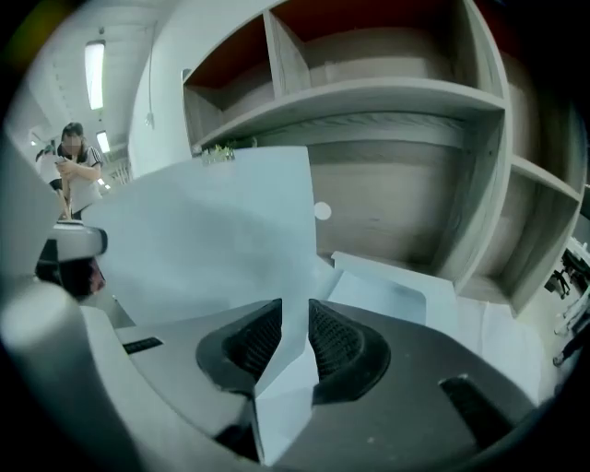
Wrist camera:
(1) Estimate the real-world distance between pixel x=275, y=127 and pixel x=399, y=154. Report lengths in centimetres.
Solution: About 27.2 centimetres
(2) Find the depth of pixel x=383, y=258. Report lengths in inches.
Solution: About 12.8 inches
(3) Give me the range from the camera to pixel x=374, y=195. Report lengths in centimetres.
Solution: About 27.4 centimetres
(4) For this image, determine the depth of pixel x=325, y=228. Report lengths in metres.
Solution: About 0.373 metres
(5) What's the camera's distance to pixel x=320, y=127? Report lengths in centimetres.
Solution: About 24.5 centimetres
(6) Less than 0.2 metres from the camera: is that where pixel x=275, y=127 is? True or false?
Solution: False
